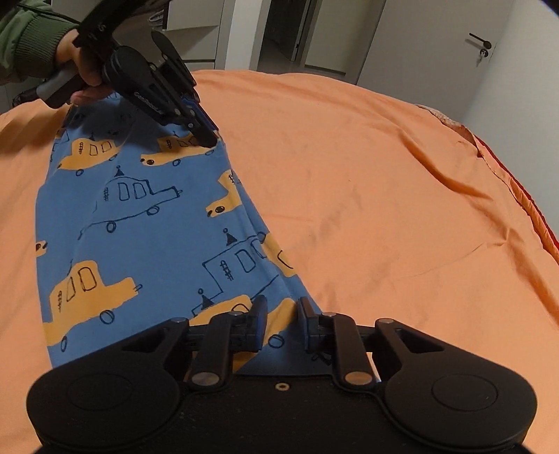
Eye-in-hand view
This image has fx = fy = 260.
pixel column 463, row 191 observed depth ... 30.7 cm.
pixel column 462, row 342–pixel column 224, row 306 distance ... 19.5 cm.
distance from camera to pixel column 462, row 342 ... 17.3 cm.
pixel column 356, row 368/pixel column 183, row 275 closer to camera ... Pixel column 356, row 368.
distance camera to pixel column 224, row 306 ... 14.0 cm.
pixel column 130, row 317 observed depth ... 13.2 cm.
